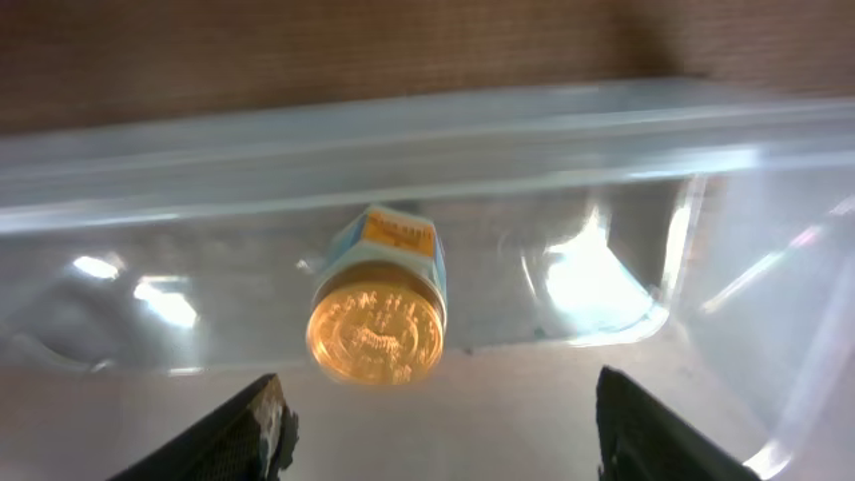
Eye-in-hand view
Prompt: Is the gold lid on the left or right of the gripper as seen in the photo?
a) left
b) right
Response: a

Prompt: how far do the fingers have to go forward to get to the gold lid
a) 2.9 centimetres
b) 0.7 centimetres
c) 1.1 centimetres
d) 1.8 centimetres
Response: a

